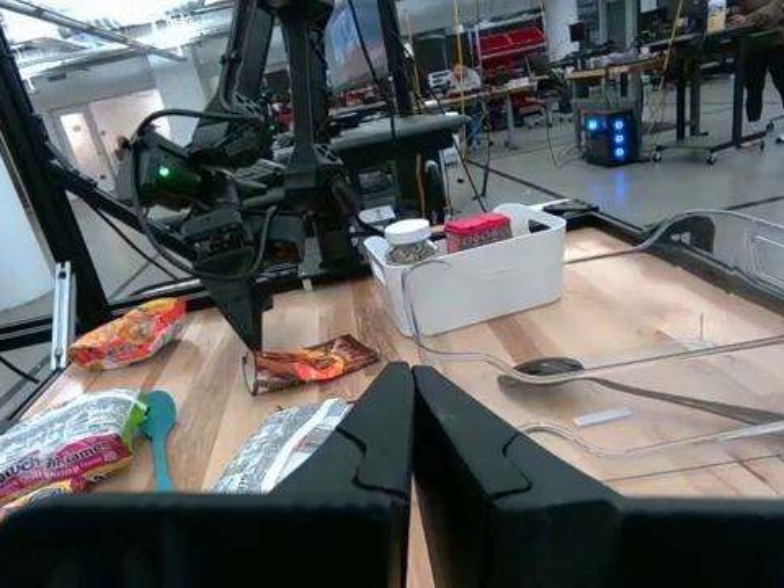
(1) If a cover slid in from the right edge of the image, would the packet seen at (124, 342) be hidden after or before the jar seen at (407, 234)?
Solution: after
(2) If the gripper ignored the item closer to the image's bottom edge, which of the packet seen at (124, 342) or the jar would it pick?
Solution: the jar
(3) A robot computes the horizontal offset from the jar to the packet seen at (124, 342) in image pixels, with x increasing rightward. Is that offset negative or positive?
Solution: negative
(4) Going from the bottom of the image toward the top, which do you get to later: the jar or the packet seen at (124, 342)?
Solution: the jar
